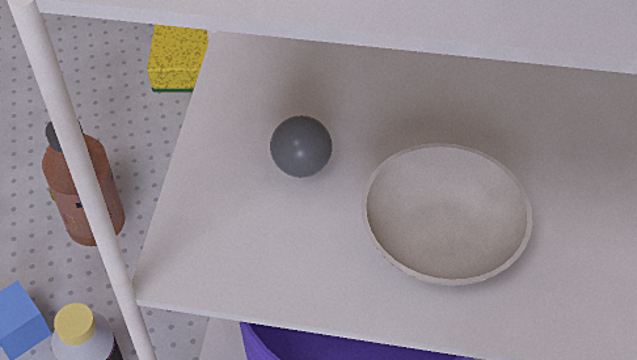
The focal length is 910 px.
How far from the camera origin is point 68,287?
32.58 inches

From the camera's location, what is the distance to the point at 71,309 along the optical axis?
705mm

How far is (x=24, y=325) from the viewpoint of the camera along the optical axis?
76.3cm

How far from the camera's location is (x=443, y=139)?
60.9cm

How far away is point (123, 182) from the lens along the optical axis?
0.896m

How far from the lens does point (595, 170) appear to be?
1.948 feet

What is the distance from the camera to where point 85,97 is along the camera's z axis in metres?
0.961

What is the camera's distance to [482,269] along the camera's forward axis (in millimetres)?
539

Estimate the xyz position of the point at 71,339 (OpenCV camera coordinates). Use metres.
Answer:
(-0.189, 0.122, 0.693)

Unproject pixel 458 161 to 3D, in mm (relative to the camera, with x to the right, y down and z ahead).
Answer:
(86, -12, 573)

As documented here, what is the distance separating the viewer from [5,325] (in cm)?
76.0
